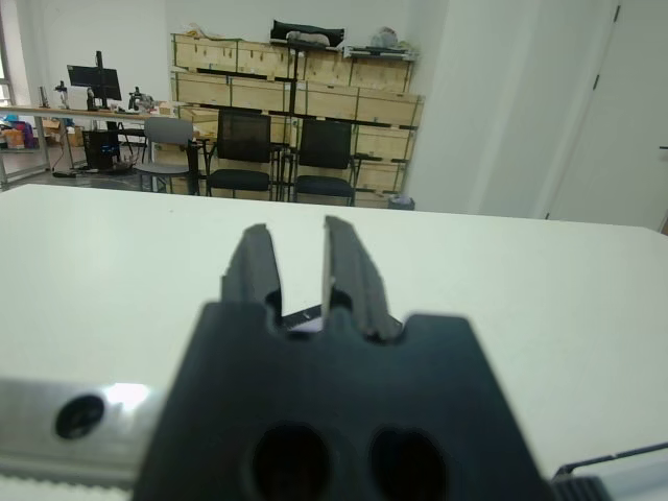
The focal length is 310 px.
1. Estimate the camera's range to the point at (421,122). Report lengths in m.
2.511 m
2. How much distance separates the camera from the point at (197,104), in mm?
2641 mm
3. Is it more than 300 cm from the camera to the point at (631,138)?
no
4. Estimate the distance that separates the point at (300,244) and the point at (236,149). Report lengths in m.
2.308 m
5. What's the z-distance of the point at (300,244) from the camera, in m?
0.427 m
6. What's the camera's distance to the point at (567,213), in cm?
201.5 cm
